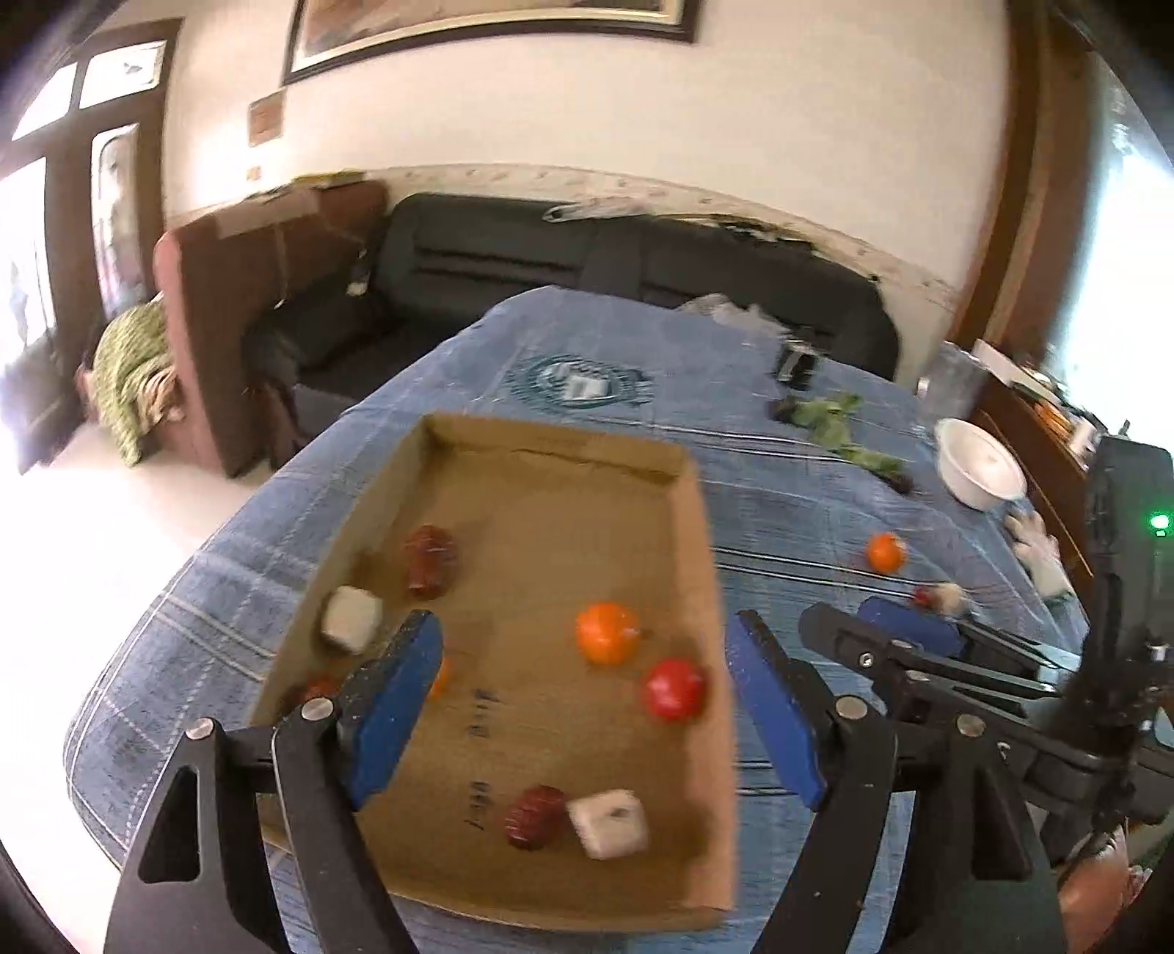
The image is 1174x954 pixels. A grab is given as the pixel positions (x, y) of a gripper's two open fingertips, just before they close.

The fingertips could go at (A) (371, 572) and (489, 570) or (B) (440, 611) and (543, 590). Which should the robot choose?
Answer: A

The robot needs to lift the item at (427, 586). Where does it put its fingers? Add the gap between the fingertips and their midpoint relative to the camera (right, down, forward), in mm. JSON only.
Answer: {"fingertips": [[390, 572], [471, 567]], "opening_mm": 50, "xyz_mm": [-90, 44, 252]}

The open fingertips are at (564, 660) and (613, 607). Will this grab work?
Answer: Yes

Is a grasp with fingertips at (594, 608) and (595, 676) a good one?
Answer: Yes

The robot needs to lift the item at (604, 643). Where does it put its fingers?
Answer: [[595, 698], [612, 592]]

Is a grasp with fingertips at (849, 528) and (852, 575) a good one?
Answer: No

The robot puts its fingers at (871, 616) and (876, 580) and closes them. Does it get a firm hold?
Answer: No

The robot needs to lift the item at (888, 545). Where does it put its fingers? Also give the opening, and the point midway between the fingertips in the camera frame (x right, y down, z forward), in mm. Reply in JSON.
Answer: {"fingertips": [[846, 547], [910, 564]], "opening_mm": 76, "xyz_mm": [251, 53, 323]}

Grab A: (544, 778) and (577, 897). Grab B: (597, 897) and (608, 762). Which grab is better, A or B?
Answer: B

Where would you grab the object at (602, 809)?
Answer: [[547, 842], [652, 815]]

